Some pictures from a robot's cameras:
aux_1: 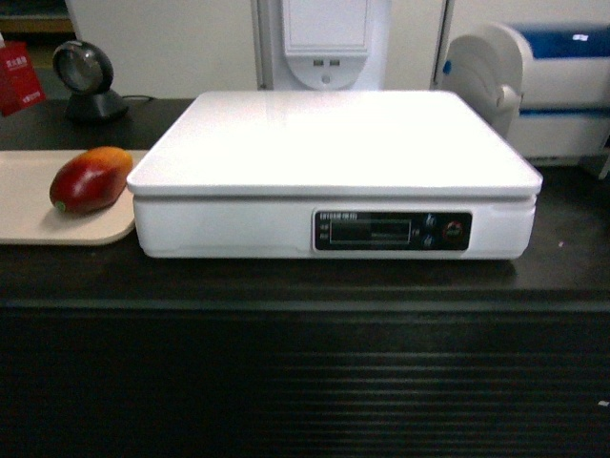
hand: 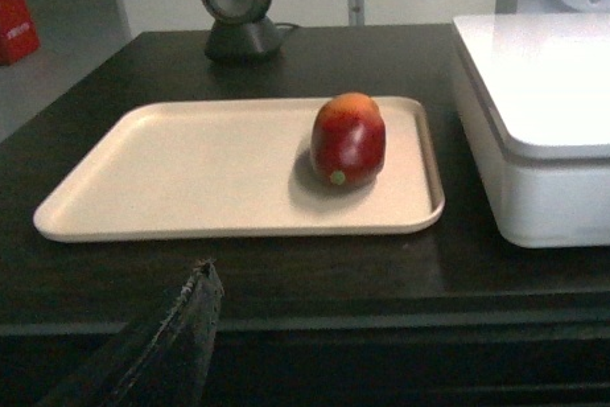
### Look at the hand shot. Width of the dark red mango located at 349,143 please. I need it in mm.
Somewhere near 59 millimetres.

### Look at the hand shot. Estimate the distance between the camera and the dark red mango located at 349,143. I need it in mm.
Maybe 400 millimetres.

